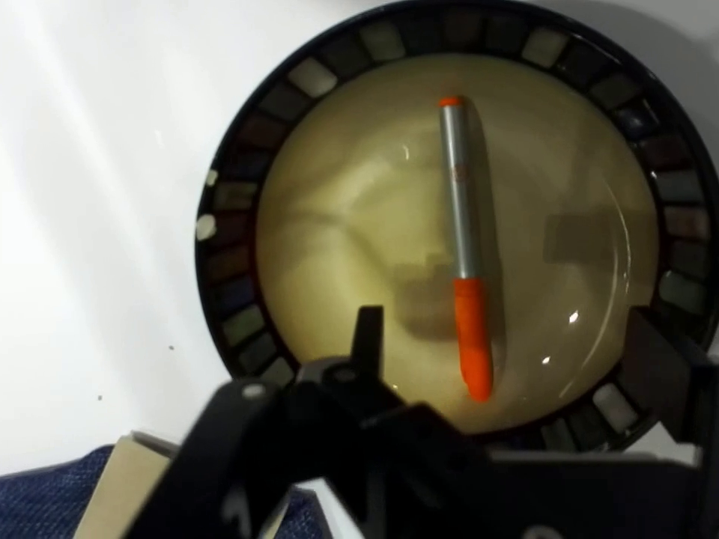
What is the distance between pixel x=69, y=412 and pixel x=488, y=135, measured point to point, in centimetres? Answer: 27.3 centimetres.
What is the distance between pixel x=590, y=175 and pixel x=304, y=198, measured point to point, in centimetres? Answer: 12.1 centimetres.
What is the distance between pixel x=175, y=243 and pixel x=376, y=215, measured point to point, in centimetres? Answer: 10.4 centimetres.
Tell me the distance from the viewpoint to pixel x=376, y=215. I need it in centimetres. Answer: 24.9 centimetres.
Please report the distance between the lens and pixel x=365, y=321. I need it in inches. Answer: 5.8 inches.
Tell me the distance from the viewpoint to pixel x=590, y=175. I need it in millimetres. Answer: 223 millimetres.
